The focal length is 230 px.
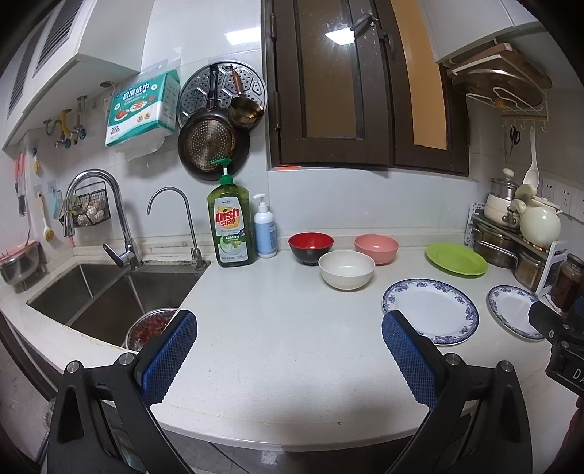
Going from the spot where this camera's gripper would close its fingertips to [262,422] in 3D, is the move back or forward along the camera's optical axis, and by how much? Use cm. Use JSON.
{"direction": "forward", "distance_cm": 8.2}

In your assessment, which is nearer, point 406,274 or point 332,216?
point 406,274

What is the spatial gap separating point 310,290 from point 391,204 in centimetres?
38.7

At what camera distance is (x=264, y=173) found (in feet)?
2.040

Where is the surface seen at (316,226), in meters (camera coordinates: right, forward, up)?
(0.083, 0.682, 0.063)

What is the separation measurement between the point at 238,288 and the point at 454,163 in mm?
849

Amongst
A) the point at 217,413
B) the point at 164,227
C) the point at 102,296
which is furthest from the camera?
the point at 164,227

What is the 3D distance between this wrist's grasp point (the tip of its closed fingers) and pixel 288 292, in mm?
358

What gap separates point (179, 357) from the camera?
0.274ft

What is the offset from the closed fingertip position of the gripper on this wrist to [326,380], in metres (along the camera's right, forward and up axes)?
(0.052, 0.141, -0.152)

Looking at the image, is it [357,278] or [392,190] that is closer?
[357,278]

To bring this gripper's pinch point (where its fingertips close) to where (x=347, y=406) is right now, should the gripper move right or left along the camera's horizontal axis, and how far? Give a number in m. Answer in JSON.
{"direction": "right", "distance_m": 0.075}

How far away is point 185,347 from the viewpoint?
3.58 inches

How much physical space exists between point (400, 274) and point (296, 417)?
1.412 feet

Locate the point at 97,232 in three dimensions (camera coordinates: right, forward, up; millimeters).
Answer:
(-840, 714, 68)

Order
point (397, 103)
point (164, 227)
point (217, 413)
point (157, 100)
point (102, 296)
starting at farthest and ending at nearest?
1. point (164, 227)
2. point (397, 103)
3. point (102, 296)
4. point (157, 100)
5. point (217, 413)

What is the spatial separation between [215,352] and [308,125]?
65.0 centimetres

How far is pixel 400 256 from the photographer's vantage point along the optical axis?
2.009ft

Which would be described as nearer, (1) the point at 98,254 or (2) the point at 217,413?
(2) the point at 217,413

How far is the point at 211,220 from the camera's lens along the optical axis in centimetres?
55.8

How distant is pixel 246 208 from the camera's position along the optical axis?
22.24 inches

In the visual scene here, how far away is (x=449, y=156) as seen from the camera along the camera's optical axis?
0.616 meters

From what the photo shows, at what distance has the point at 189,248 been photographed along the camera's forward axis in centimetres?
70.7

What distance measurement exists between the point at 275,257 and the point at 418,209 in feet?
1.595

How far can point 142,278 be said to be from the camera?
0.638 m

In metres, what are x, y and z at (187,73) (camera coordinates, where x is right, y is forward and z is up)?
(-0.318, 0.489, 0.546)

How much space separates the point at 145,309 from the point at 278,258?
0.543 m
